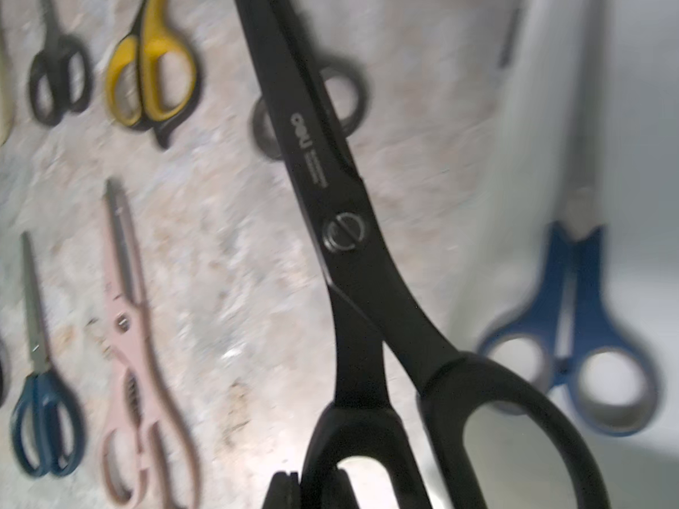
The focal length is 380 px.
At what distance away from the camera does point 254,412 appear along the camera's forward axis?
21.6cm

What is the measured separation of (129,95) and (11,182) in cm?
12.2

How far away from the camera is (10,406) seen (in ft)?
0.871

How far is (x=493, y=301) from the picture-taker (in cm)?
18.1

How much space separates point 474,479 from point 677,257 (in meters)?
0.131

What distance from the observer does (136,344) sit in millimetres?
235

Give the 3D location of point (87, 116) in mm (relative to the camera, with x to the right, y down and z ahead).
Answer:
(-170, -86, 245)

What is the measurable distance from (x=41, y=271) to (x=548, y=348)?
1.041ft

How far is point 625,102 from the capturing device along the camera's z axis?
168mm

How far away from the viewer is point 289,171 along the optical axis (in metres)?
0.089

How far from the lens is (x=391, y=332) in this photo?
92 mm

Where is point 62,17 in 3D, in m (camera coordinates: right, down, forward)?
(-0.189, -0.150, 0.250)

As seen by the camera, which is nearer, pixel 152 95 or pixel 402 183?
pixel 402 183

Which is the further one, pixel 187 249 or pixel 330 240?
pixel 187 249

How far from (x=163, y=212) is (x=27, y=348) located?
0.511ft

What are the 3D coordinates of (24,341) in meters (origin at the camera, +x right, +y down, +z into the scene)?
(-0.237, 0.061, 0.262)

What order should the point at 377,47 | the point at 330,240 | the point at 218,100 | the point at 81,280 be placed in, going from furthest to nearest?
1. the point at 81,280
2. the point at 218,100
3. the point at 377,47
4. the point at 330,240

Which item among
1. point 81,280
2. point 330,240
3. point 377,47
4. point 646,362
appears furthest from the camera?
point 81,280

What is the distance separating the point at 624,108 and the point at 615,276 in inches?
2.46

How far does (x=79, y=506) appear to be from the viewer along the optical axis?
25.0 centimetres

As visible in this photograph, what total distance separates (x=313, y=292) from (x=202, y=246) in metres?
0.074

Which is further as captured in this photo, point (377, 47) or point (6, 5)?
point (6, 5)

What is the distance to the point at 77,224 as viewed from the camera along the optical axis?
0.814 feet
